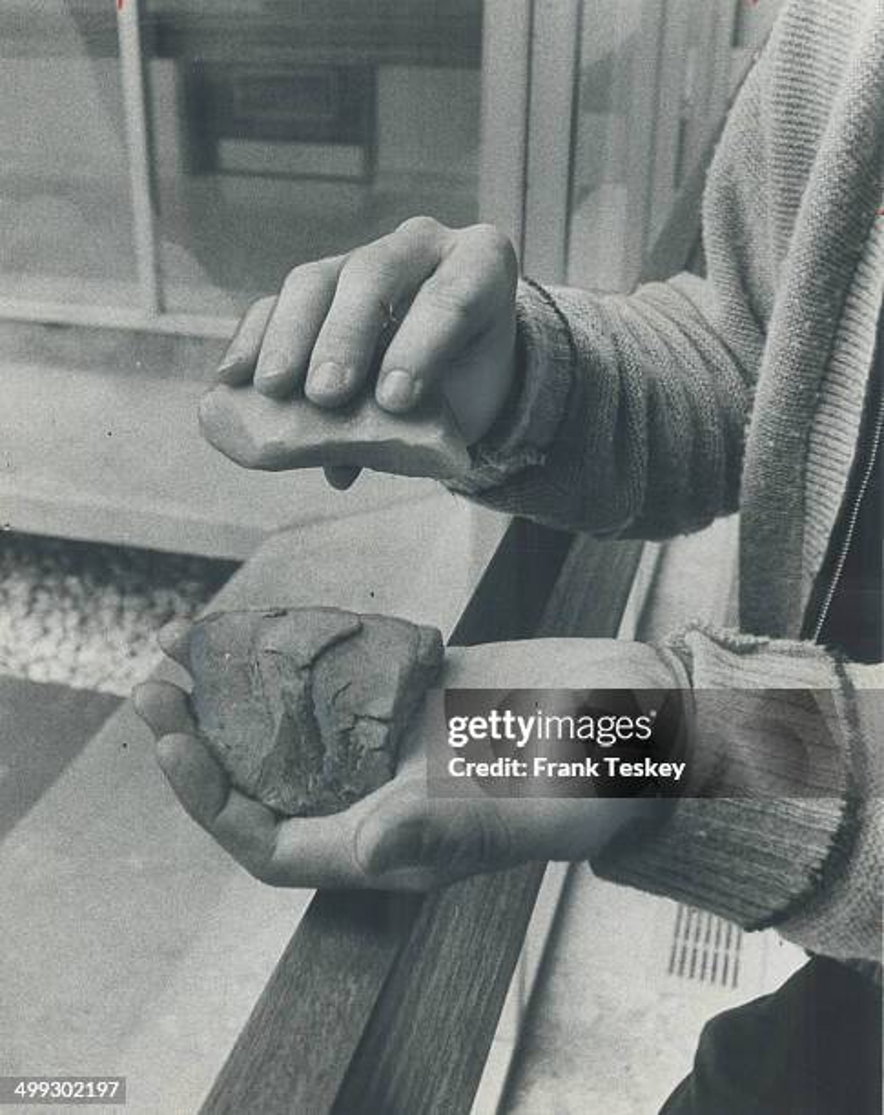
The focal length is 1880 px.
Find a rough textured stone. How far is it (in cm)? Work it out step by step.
Pixel: (330, 434)
Opposite edges: (201, 421), (465, 449)
Size in pixels = √((465 - 201)² + (449 - 421)²) = 265 px
Real size ≈ 9.4 cm
Distance from the camera = focal length × real size / size in pixels = 1880 × 9.4 / 265 = 66.7 cm
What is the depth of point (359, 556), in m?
0.922
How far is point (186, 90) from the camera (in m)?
0.692
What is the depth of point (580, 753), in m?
0.661
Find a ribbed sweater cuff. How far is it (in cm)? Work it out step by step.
Pixel: (753, 782)
Opposite edges: (724, 917), (782, 644)
Size in pixels = √((782 - 724)² + (917 - 644)²) = 279 px
Real size ≈ 9.9 cm
Distance from the camera = focal length × real size / size in pixels = 1880 × 9.9 / 279 = 66.7 cm
